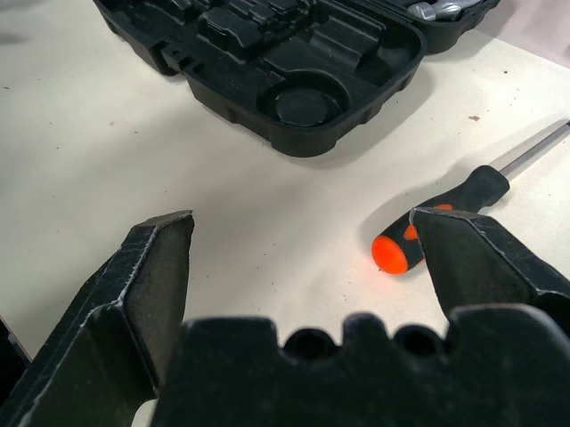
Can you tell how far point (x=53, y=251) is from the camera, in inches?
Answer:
About 7.3 in
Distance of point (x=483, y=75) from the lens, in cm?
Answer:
About 26.7 cm
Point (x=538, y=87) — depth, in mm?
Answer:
About 260 mm
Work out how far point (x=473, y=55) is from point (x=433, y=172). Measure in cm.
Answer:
About 12.9 cm
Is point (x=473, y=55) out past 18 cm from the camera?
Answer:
Yes
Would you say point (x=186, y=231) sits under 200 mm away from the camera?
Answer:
Yes
